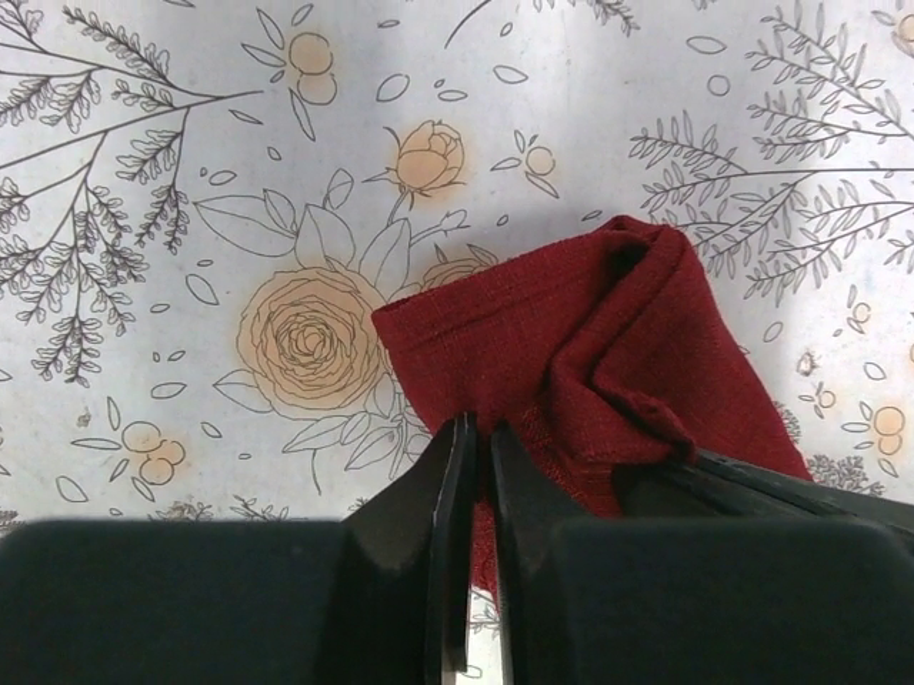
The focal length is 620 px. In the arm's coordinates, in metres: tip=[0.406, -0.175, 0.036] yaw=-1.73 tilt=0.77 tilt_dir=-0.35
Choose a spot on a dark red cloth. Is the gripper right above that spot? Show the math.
Dark red cloth: pixel (571, 343)
Where the gripper would land: (465, 406)
Offset right in the image ~ 0.021 m
Offset up in the image ~ 0.021 m
Image right, in the arm's axes = (cos(yaw), sin(yaw)) = (cos(-1.73), sin(-1.73)) = (-0.159, -0.987)
Image up, in the arm's axes = (-sin(yaw), cos(yaw)) = (0.987, -0.159)
Move = offset right * image right + offset up * image up = 0.021 * (-0.159, -0.987) + 0.021 * (0.987, -0.159) = (0.017, -0.024) m
Goal = tip + move = (0.406, -0.175) + (0.017, -0.024) = (0.423, -0.199) m
Length of the move = sqrt(0.017**2 + (-0.024)**2) = 0.029 m
Lined up (within 0.02 m)? 0.029 >= 0.02, so no
